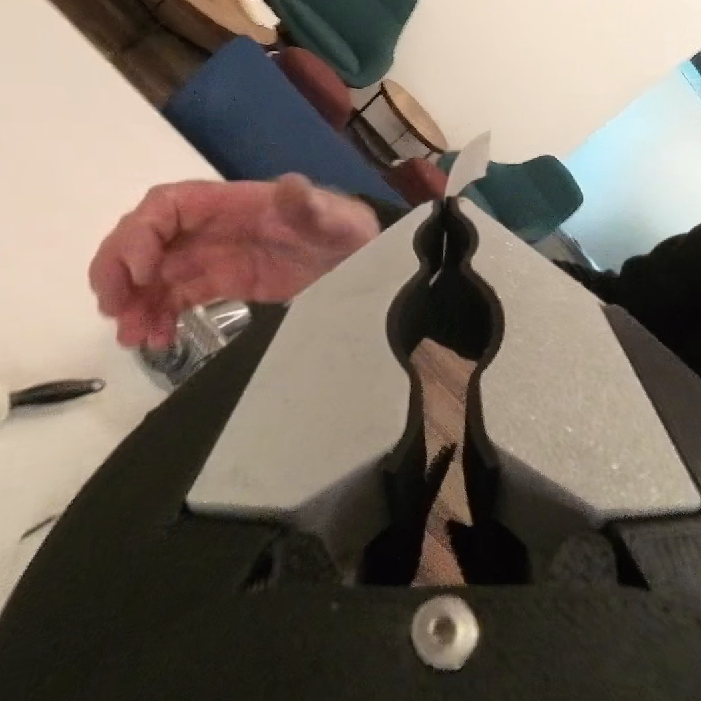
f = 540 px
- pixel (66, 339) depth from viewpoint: 0.56 metres
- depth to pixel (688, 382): 0.07 metres
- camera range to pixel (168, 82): 2.32 metres
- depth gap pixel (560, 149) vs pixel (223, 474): 3.31 metres
